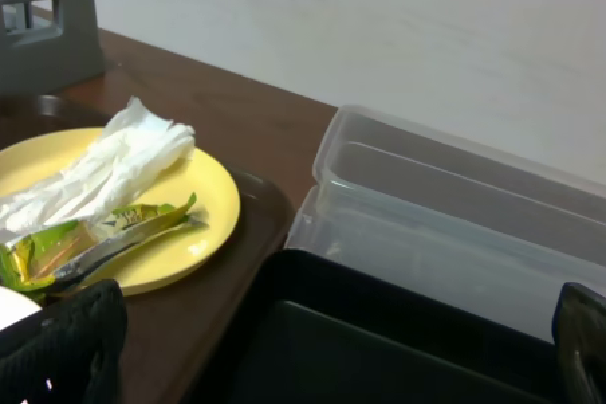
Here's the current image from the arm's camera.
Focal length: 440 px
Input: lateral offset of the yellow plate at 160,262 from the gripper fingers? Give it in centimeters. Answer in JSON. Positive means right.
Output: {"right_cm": -12.2}
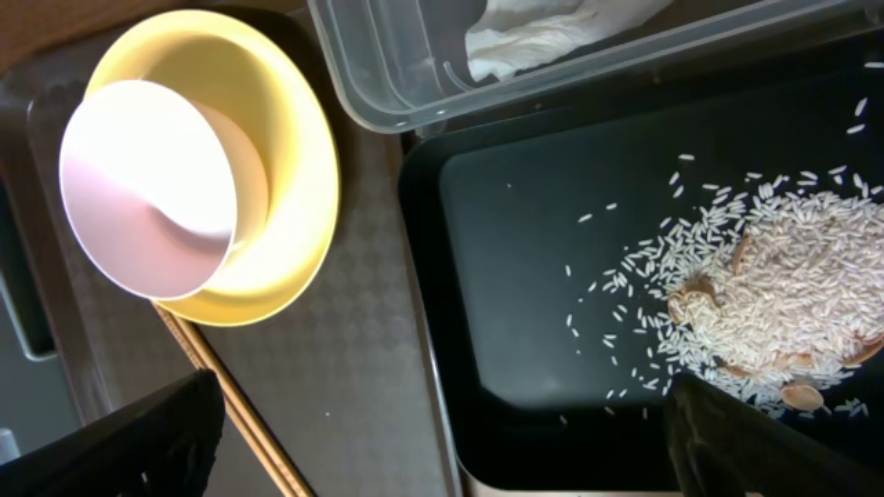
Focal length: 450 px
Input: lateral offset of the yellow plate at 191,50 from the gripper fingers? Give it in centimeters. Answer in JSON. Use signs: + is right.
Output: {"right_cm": -14.9}
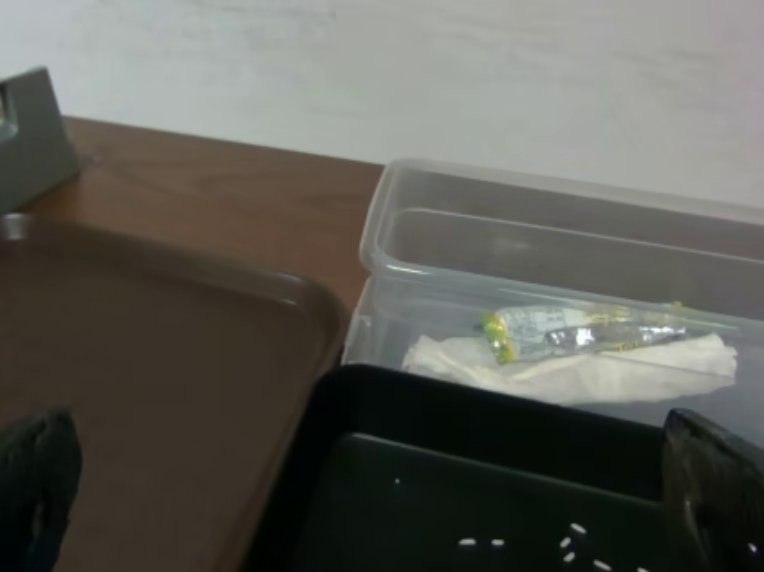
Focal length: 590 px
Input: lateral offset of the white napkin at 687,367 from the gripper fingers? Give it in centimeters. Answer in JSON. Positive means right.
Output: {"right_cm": 18.8}
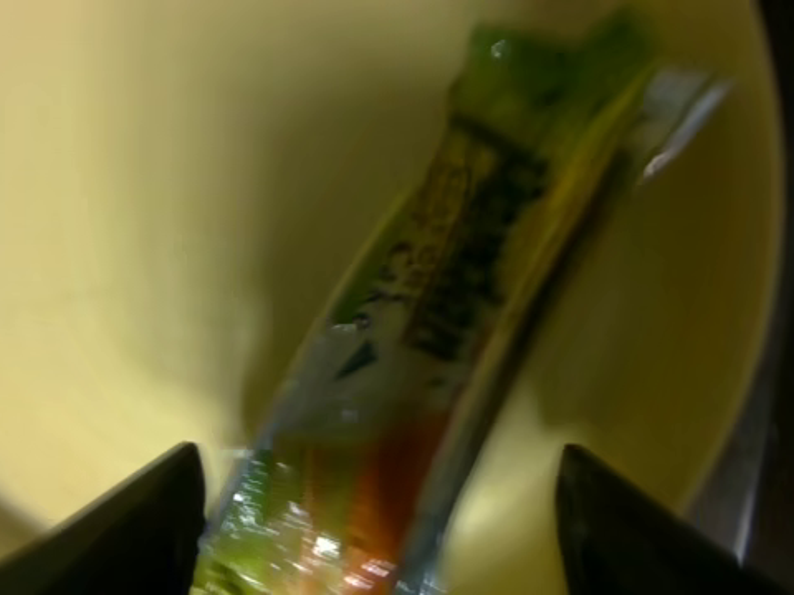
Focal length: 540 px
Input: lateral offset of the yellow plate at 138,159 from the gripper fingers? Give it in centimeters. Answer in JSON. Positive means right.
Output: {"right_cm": -4.6}
